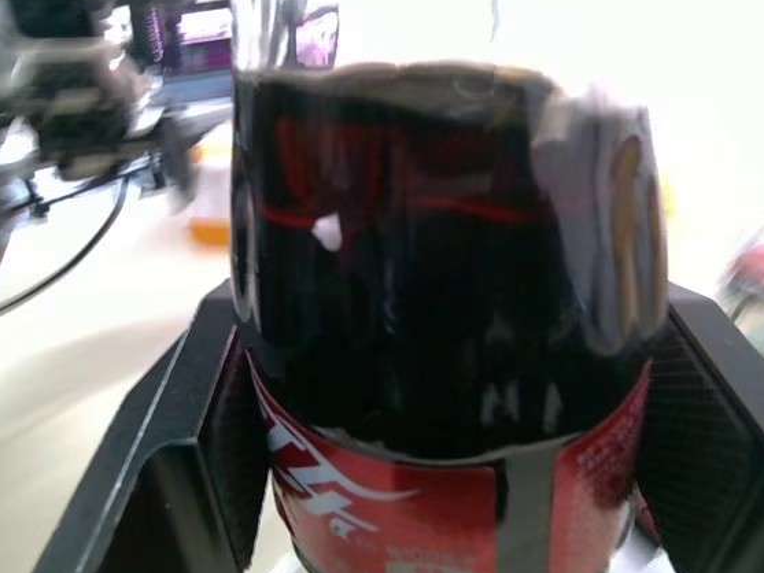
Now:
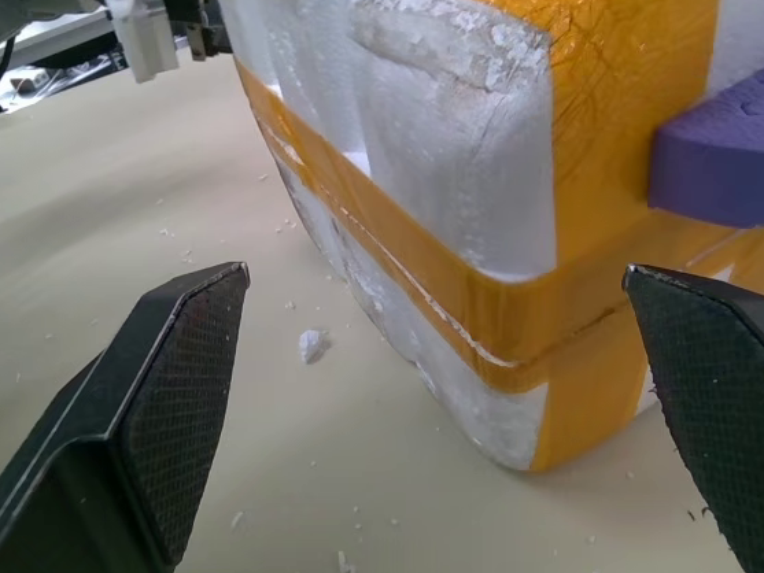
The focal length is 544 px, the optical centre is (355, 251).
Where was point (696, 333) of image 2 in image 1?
on the gripper
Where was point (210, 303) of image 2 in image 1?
on the gripper
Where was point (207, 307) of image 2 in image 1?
on the gripper
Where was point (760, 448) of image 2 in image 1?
on the gripper
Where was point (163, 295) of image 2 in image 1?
on the gripper
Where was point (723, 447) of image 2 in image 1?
on the gripper
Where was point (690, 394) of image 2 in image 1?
on the gripper
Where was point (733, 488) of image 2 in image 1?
on the gripper
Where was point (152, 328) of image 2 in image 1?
on the gripper
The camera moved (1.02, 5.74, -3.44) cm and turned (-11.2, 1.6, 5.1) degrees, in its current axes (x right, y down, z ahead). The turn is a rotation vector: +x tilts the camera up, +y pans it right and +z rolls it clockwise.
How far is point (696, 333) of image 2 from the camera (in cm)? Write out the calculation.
Match in image 1: it moves with the camera, so can't triangulate
Estimated depth ≈ 8.0 cm
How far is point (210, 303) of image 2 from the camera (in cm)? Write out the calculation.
Match in image 1: it moves with the camera, so can't triangulate
Estimated depth ≈ 8.5 cm
